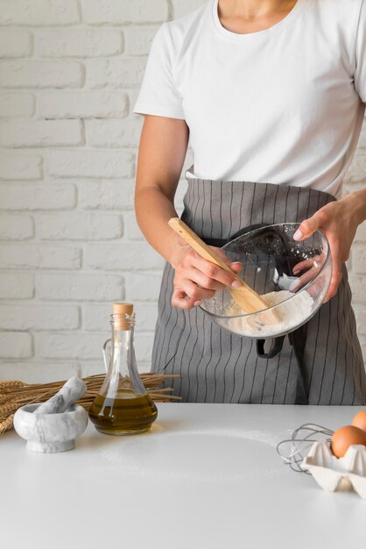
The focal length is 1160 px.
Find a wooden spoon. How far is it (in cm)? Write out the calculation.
Location: (210, 255)
Edge pixels: (172, 217), (272, 322)
Apparent span = √((272 − 172)² + (322 − 217)²) = 145 px
True span ≈ 22.0 cm
Depth = focal length × true span / apparent span = 1160 × 22.0 / 145 = 176.0 cm
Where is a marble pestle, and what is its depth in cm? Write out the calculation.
Location: (63, 397)
Edge pixels: (34, 413), (83, 382)
Apparent span = √((83 − 34)² + (413 − 382)²) = 58 px
True span ≈ 8.4 cm
Depth = focal length × true span / apparent span = 1160 × 8.4 / 58 = 168.0 cm
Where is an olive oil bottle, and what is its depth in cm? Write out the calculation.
Location: (123, 384)
Edge pixels: (123, 303), (123, 433)
Apparent span = 433 − 303 = 130 px
True span ≈ 19.1 cm
Depth = focal length × true span / apparent span = 1160 × 19.1 / 130 = 170.4 cm
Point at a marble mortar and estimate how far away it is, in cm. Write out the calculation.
Location: (50, 428)
Edge pixels: (15, 428), (86, 427)
Apparent span = √((86 − 15)² + (428 − 427)²) = 71 px
True span ≈ 10.0 cm
Depth = focal length × true span / apparent span = 1160 × 10.0 / 71 = 163.4 cm
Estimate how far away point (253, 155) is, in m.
2.128
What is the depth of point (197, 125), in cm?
221.3
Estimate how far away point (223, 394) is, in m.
2.072
